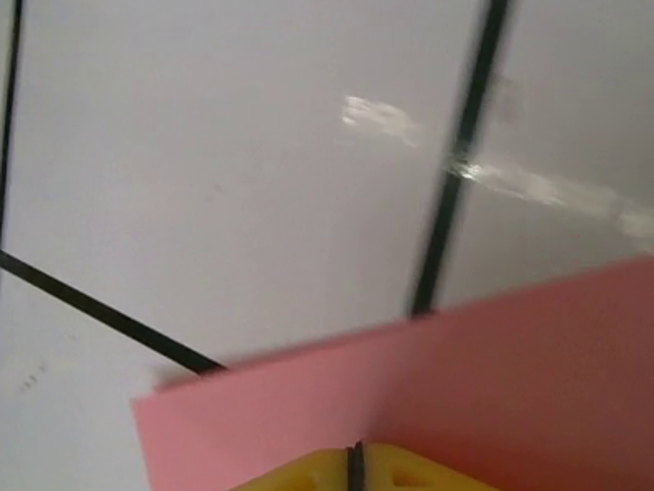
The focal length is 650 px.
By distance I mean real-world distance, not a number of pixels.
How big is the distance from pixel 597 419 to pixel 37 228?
4.48 inches

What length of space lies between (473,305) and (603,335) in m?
0.02

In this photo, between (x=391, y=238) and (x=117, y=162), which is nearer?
(x=391, y=238)

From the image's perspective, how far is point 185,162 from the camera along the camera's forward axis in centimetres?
11.4

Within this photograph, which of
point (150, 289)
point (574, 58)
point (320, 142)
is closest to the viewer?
point (574, 58)

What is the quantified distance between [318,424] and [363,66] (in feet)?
0.18

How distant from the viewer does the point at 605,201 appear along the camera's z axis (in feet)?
0.26

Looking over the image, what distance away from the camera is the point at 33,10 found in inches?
5.16

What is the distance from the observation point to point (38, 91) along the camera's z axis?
0.436 feet

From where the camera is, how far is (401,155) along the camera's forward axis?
9.2cm

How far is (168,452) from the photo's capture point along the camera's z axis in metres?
0.12

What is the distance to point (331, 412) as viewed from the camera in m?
0.10

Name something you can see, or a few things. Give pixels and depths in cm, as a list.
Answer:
- paper (607, 369): 8.0 cm

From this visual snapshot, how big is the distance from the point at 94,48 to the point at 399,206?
0.07 m

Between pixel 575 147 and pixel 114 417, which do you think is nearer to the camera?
pixel 575 147

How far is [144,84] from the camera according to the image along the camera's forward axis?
0.384 ft

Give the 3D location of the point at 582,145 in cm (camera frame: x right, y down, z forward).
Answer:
(3.1, -1.2, 7.9)

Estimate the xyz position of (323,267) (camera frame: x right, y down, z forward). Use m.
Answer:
(0.000, 0.003, 0.101)
